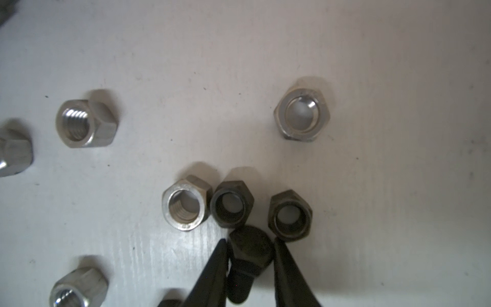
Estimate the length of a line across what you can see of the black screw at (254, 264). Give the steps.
True size ≈ 1.8 cm
Opposite edges: (231, 264), (269, 264)
Size in the image = 269 − 231 = 38 px
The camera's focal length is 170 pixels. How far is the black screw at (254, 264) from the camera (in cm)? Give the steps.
Distance = focal length × true size / size in the image = 170 × 1.8 / 38 = 8.1 cm
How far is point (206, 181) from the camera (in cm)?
10.1
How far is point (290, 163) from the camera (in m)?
0.099
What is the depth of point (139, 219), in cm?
10.4
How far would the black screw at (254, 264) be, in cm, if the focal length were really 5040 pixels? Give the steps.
Distance = focal length × true size / size in the image = 5040 × 1.8 / 38 = 238.7 cm
